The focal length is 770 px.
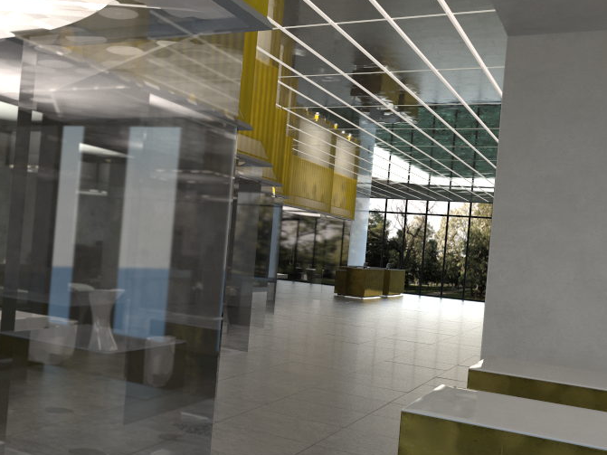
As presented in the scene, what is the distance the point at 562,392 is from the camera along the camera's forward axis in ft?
27.6

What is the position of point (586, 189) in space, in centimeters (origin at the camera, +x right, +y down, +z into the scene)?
(349, -49, 1140)

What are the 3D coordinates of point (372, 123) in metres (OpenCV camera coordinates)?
(1.80, -2.91, 23.06)

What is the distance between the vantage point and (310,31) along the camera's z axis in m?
13.6

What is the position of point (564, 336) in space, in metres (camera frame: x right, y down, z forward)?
(3.24, 1.43, 11.39)

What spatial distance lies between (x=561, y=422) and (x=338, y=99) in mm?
14353

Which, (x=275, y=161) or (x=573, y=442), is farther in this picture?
(x=275, y=161)

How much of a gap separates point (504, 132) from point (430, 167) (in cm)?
2237

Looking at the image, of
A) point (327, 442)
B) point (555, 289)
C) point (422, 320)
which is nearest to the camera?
point (327, 442)

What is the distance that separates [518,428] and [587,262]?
19.9ft

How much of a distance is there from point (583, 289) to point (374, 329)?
13.5 m

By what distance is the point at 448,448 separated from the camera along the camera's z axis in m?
5.75

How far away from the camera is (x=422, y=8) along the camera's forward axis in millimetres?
12331

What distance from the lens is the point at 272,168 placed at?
68.5ft

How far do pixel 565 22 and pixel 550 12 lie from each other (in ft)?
1.67

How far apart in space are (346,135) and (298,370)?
12309mm

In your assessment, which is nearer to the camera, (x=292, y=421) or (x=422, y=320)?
(x=292, y=421)

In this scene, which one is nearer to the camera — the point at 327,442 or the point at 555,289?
the point at 327,442

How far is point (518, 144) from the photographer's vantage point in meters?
11.7

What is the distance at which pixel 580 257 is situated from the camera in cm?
1138

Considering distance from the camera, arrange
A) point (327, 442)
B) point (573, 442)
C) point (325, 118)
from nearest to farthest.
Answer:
point (573, 442)
point (327, 442)
point (325, 118)

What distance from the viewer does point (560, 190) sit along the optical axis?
1149cm

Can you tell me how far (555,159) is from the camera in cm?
1153
